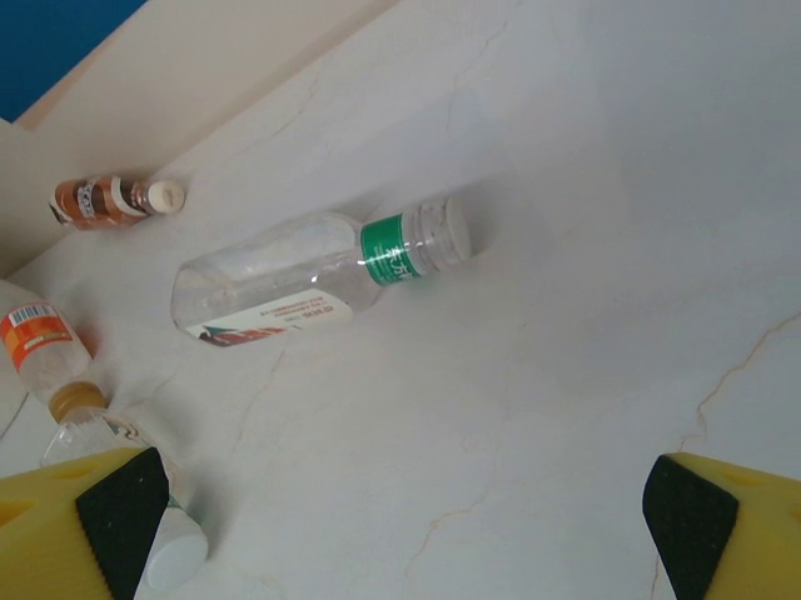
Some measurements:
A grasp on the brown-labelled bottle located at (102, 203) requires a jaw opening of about 5.5 cm.
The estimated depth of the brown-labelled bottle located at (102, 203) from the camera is 51.5 cm.
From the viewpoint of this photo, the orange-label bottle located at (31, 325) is 47.0 cm away.
